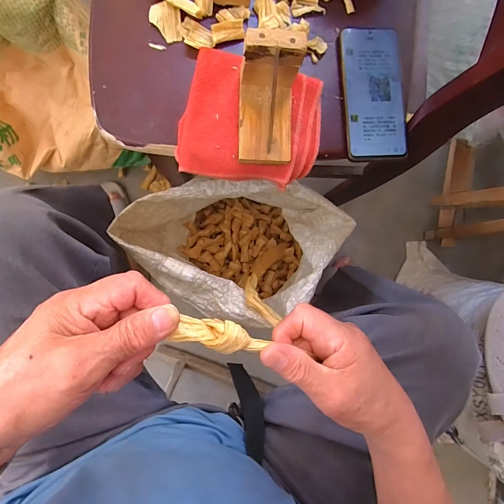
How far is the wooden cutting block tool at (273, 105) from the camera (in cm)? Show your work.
Opposite edges: (277, 28), (260, 164)
Actual size across the view ~ 14.4 cm
Apparent size = sqrt((277 - 260)**2 + (164 - 28)**2) = 137 px
Focal length ~ 310 px
Depth = focal length * actual size / apparent size = 310 * 14.4 / 137 = 32.6 cm
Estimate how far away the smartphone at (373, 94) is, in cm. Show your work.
Opposite edges: (367, 29), (378, 159)
Actual size across the view ~ 16.1 cm
Apparent size = sqrt((378 - 367)**2 + (159 - 29)**2) = 130 px
Depth = focal length * actual size / apparent size = 310 * 16.1 / 130 = 38.4 cm
